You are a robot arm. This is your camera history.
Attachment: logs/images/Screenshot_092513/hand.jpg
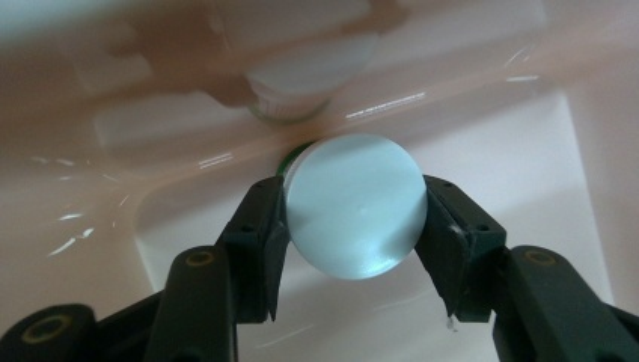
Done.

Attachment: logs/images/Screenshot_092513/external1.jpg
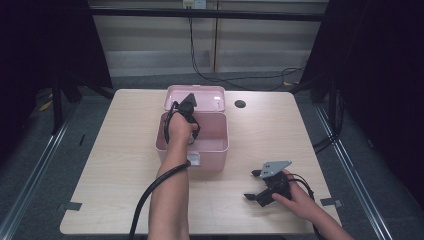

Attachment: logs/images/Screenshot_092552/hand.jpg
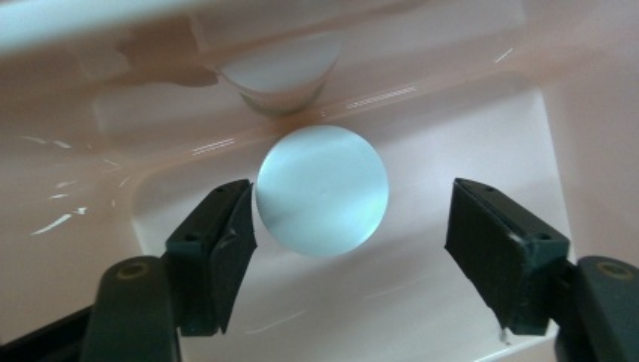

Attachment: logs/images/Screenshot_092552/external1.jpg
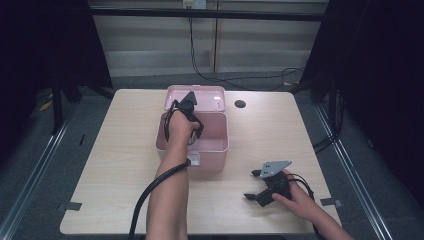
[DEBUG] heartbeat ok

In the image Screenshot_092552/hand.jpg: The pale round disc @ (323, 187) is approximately 1.3 inches in width.
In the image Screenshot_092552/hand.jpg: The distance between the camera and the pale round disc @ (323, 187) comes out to 3.3 inches.
